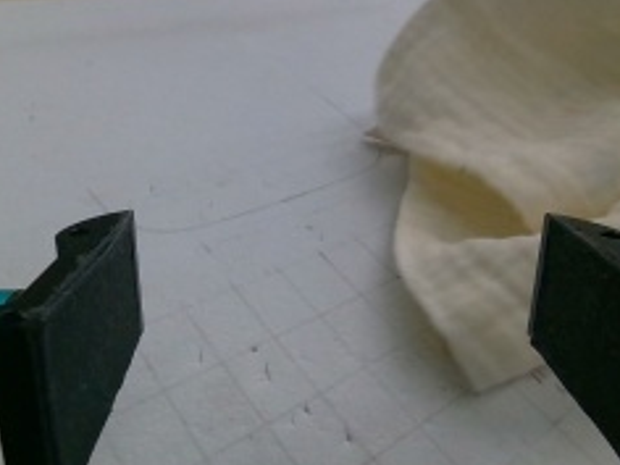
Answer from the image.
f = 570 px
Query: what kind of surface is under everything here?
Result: a whitish surface with faint grid lines
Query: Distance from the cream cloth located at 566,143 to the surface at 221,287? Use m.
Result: Roughly 0.149 meters.
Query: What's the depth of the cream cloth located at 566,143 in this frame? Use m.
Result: I'd estimate 0.234 meters.
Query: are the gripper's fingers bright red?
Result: no, the gripper's fingers are black.
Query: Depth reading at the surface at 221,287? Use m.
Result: It's 0.199 meters away.
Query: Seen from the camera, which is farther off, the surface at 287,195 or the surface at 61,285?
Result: The surface at 287,195, by depth.
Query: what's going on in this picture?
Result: a crumpled cream cloth sits on a pale, marked-up surface, with two dark gripper fingers at the left and right edges.
